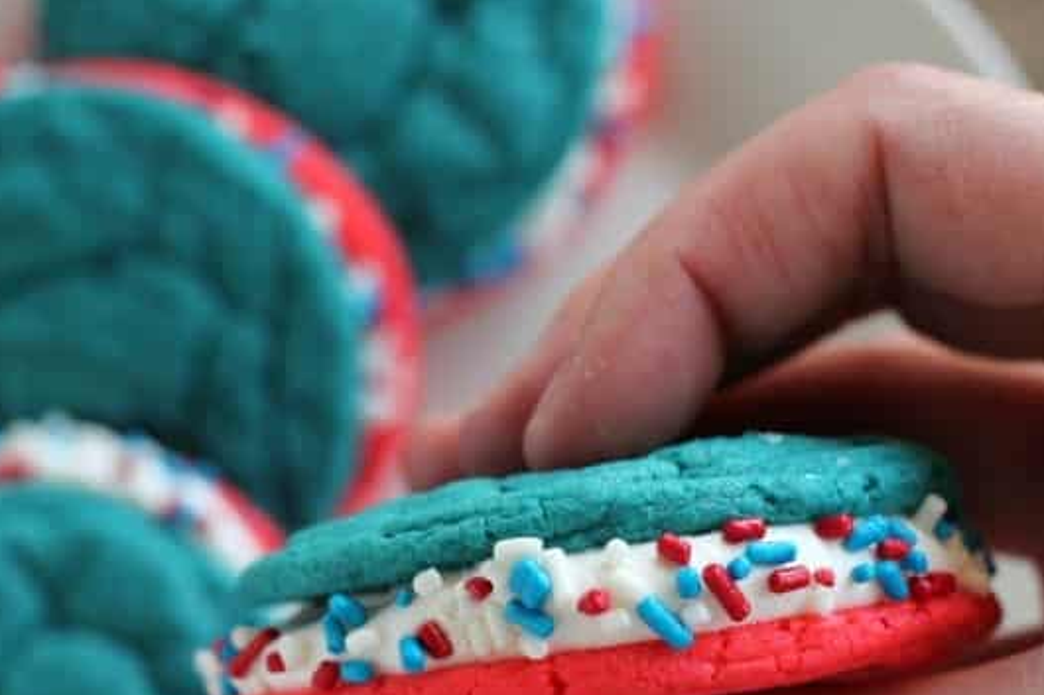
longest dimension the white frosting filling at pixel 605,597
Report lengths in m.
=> around 0.061 m
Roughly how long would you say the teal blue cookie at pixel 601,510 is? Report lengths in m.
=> around 0.056 m
